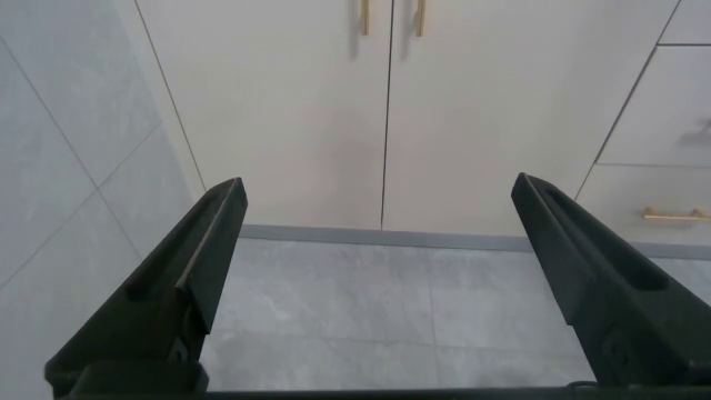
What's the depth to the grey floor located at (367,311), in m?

~0.845m

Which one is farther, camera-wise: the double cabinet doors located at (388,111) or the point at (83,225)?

the double cabinet doors located at (388,111)

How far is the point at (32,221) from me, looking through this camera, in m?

~0.438m

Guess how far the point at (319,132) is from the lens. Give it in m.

~0.693m

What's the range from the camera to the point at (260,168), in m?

~0.763m

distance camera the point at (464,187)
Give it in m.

~0.762m

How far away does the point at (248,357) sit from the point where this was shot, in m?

~0.759m

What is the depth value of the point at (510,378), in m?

~0.721m

